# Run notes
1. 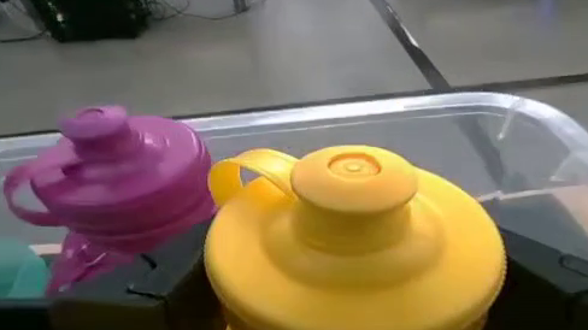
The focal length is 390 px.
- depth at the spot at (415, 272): 7 centimetres
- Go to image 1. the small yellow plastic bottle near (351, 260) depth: 7 centimetres
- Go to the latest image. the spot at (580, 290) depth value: 6 centimetres
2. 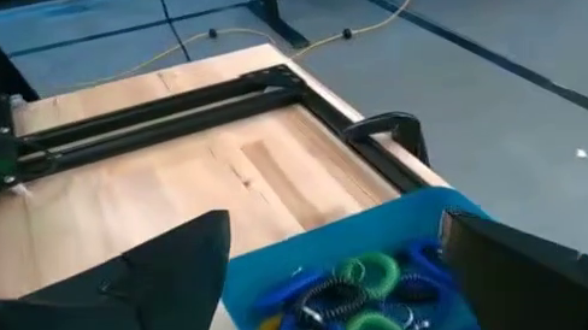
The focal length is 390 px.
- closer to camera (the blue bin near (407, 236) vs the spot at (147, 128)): the blue bin near (407, 236)
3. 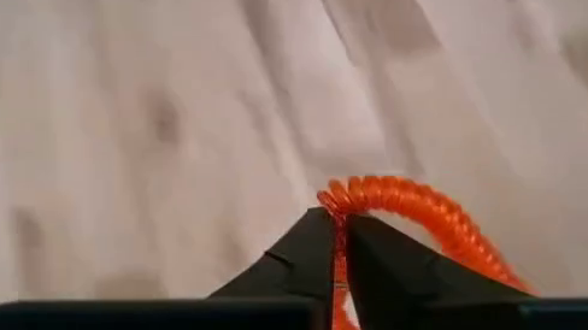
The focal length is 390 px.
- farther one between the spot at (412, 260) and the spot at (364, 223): the spot at (364, 223)
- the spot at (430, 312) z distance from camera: 5 centimetres
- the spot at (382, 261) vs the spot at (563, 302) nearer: the spot at (563, 302)
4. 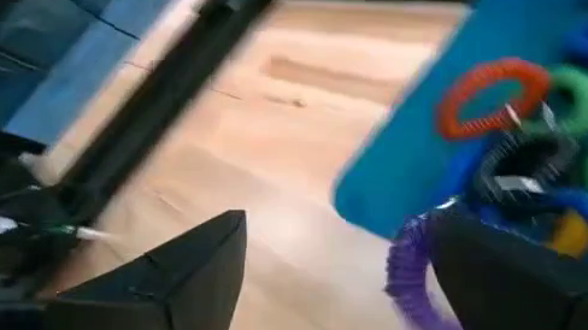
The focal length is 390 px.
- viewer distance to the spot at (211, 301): 8 centimetres
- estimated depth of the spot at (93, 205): 42 centimetres
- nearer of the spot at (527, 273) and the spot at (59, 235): the spot at (527, 273)
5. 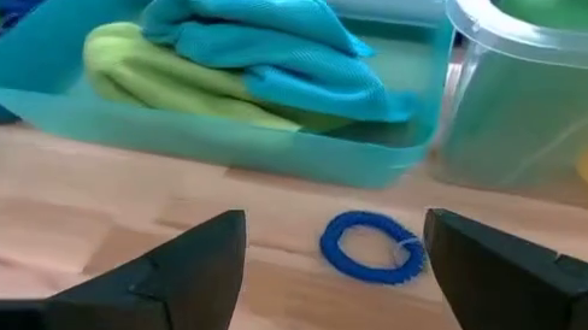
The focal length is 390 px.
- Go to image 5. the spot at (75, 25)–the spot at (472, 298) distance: 35 centimetres
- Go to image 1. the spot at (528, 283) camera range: 7 centimetres
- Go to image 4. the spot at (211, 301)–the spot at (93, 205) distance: 39 centimetres
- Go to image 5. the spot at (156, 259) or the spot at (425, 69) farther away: the spot at (425, 69)
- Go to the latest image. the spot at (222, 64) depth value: 26 centimetres
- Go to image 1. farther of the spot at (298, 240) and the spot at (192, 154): the spot at (192, 154)
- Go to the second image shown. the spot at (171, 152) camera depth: 50 centimetres
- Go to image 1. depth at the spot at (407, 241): 7 centimetres
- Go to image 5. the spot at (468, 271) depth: 9 centimetres
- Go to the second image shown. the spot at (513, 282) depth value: 8 centimetres
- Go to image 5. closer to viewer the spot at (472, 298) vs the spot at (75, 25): the spot at (472, 298)
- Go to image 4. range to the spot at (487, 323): 8 centimetres
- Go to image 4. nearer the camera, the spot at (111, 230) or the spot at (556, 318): the spot at (556, 318)
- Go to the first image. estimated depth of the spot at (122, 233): 14 centimetres
